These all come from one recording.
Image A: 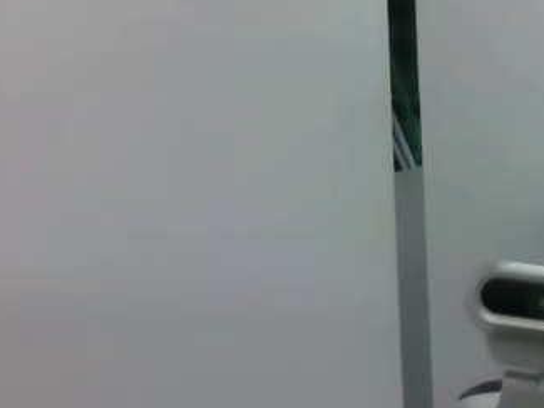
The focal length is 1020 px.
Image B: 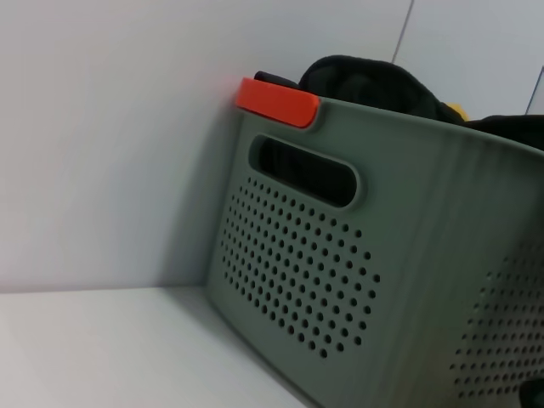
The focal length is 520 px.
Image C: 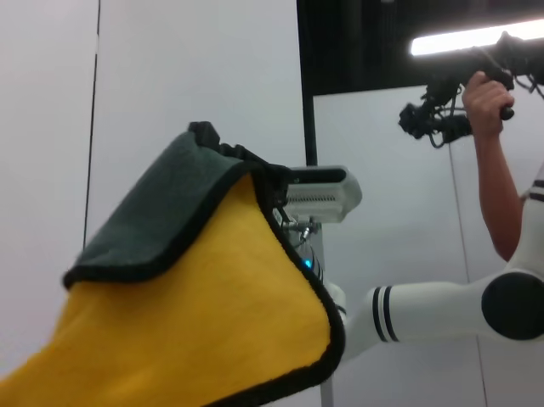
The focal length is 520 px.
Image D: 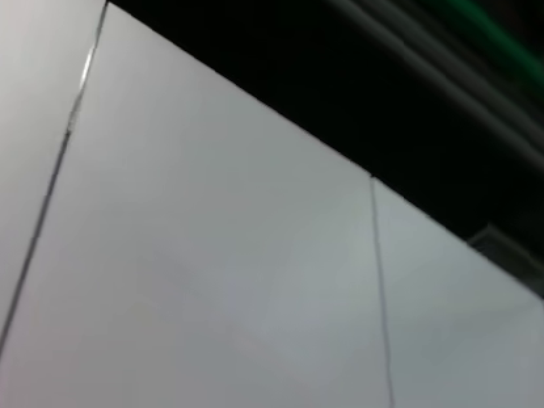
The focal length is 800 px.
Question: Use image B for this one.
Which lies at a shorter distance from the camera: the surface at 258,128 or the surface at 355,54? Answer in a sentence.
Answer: The surface at 258,128 is closest.

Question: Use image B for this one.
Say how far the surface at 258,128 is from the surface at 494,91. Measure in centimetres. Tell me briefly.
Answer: Roughly 46.4 cm.

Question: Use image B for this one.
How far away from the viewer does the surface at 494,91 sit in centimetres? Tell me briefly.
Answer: Roughly 75.4 cm.

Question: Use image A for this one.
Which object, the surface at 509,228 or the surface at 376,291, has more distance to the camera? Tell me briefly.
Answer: Probably the surface at 509,228.

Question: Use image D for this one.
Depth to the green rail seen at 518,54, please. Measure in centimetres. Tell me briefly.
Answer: Around 252.0 cm.

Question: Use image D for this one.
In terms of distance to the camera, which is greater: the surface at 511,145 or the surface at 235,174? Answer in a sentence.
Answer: The surface at 511,145 is the farther one.

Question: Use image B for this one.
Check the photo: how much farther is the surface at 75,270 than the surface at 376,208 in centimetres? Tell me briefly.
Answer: 10.0 cm behind.

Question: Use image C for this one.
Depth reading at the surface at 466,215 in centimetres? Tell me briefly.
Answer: Around 152.7 cm.

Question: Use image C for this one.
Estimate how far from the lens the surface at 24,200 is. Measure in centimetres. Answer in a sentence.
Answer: I'd estimate 76.9 cm.

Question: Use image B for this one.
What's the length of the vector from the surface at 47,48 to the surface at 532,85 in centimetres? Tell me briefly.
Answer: About 73.6 cm.

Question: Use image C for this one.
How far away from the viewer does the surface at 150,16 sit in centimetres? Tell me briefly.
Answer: Maybe 102.7 cm.

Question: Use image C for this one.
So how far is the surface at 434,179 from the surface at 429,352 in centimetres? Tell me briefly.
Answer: Estimated: 50.7 cm.

